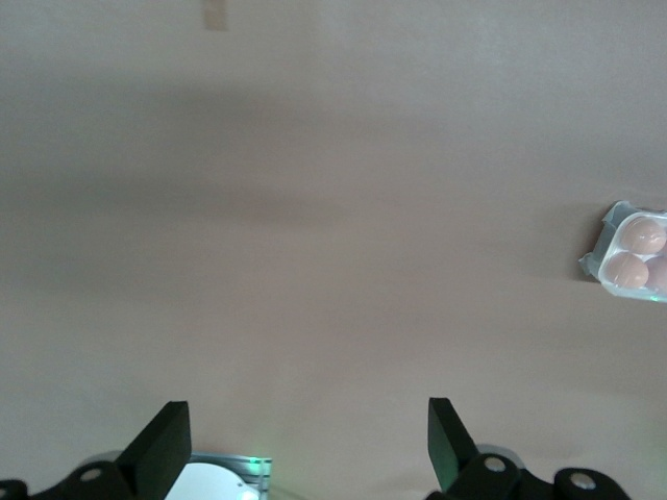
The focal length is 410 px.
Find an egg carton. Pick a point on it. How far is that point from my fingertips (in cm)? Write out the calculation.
Where the fingertips would meet: pixel (311, 407), depth ≈ 16.4 cm
Egg carton: pixel (626, 260), depth ≈ 47.1 cm
Forward = object depth − fingertip depth = 47.1 − 16.4 = 30.7 cm
Right of the fingertips ≈ 35.1 cm
Down from the fingertips ≈ -5.5 cm
Straight-line distance = √(forward² + right² + down²) = √(30.7² + 35.1² + (-5.5)²) = 47.0 cm
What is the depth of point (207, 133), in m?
0.445
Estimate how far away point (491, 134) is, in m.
0.450
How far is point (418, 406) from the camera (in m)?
0.629
